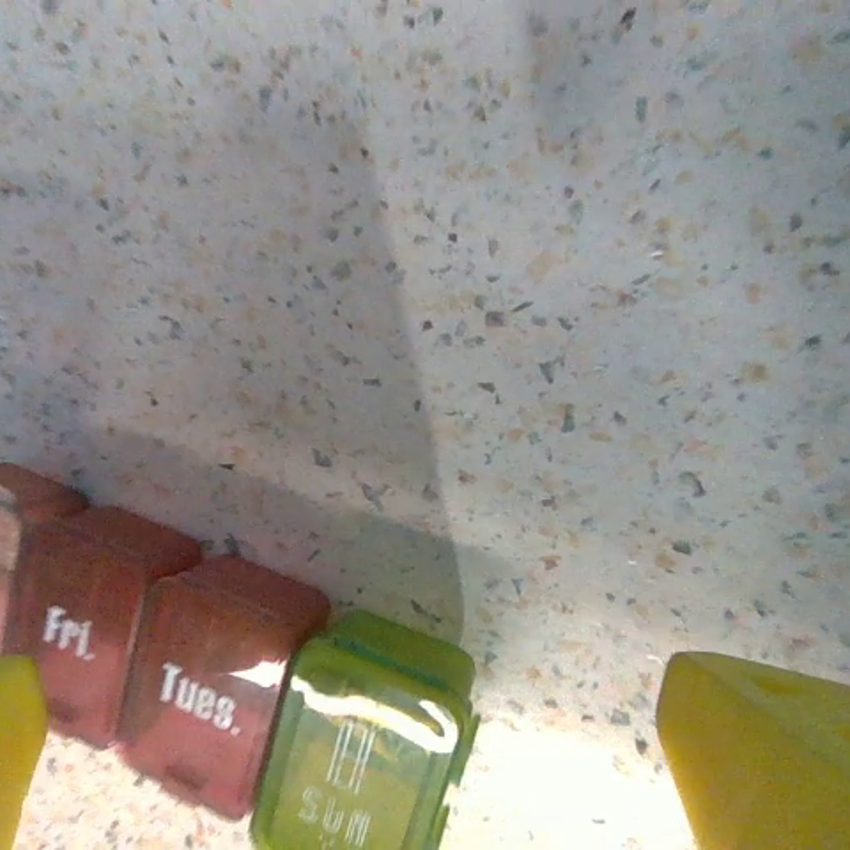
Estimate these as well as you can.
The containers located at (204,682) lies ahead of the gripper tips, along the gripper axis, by 1.9cm.
